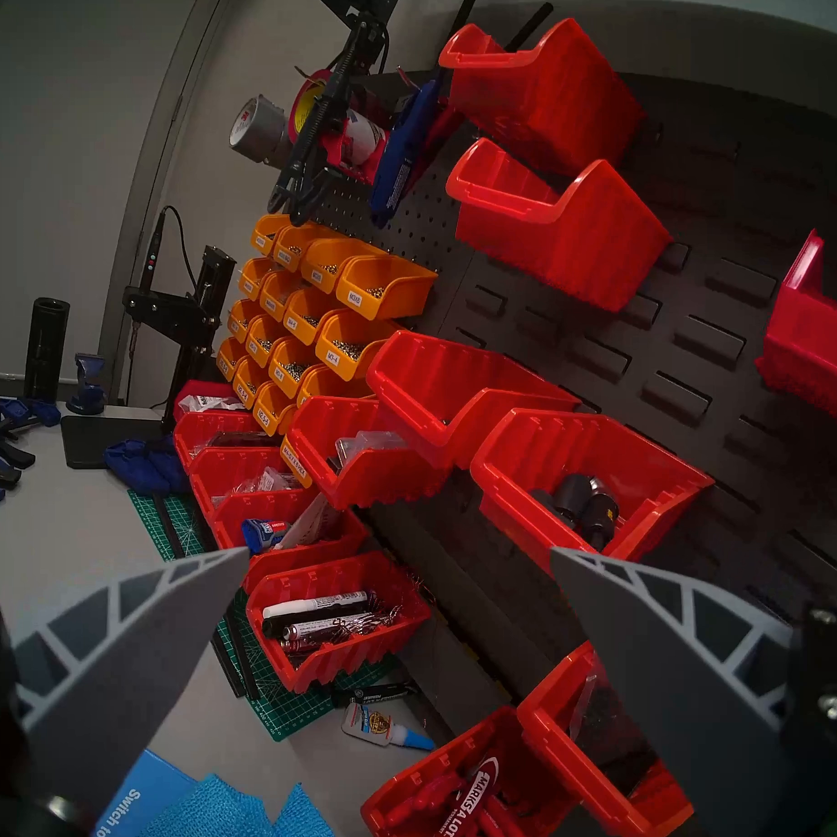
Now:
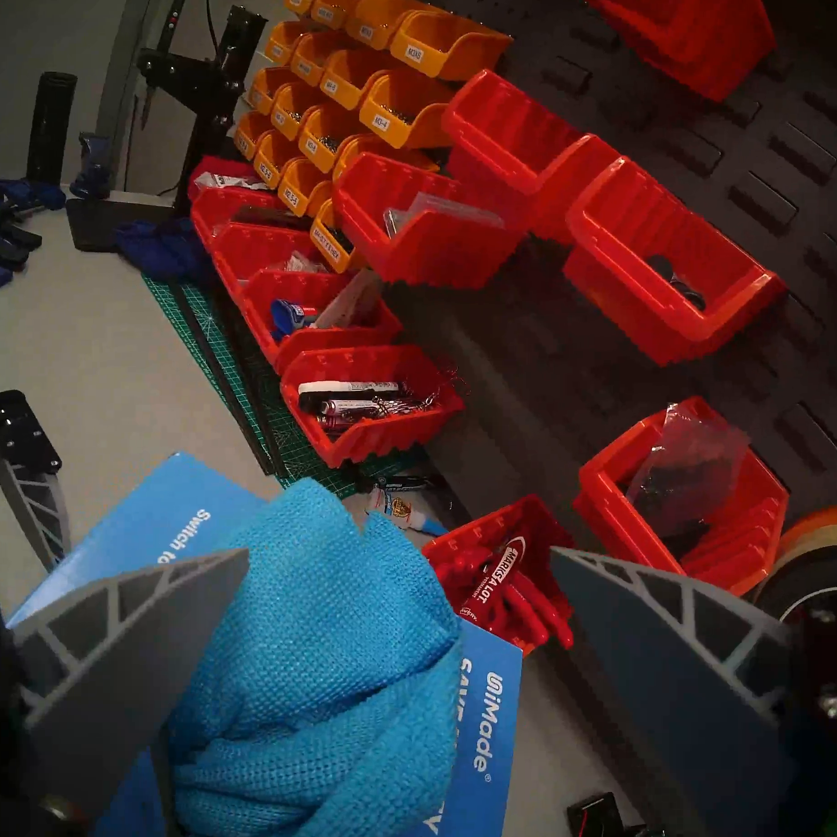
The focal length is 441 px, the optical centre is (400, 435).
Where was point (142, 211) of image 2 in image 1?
[134, 426]
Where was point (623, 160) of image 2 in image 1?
[515, 411]
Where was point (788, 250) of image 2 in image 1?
[705, 441]
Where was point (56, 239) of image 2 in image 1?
[48, 457]
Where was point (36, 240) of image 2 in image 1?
[30, 459]
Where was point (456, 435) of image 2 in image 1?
[426, 643]
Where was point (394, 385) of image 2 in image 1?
[362, 595]
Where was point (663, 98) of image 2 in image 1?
[569, 315]
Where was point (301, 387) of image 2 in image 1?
[266, 611]
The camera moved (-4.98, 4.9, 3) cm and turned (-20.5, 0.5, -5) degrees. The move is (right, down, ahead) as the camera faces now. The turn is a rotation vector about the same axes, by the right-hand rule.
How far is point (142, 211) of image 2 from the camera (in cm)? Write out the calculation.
Same point in image 1: (134, 426)
Lens distortion: too large to triangulate
Depth by eye ≈ 69.5 cm
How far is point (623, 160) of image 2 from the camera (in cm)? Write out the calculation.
Same point in image 1: (515, 411)
Lens distortion: too large to triangulate
Depth by eye ≈ 22.0 cm
